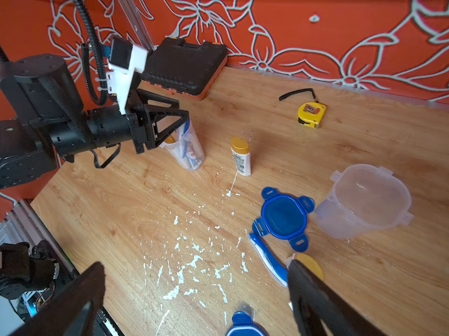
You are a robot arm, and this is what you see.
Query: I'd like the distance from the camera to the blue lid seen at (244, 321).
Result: 329 mm.
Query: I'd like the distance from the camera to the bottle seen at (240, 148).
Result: 353 mm.
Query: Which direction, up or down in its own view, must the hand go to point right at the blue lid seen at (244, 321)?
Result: Down.
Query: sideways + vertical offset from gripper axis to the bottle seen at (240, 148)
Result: Right by 80 mm, down by 46 mm.
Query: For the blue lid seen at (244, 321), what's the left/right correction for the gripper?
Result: Right by 82 mm.
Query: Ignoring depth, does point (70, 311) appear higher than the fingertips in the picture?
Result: No.
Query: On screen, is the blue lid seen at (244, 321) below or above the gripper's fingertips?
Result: Below.
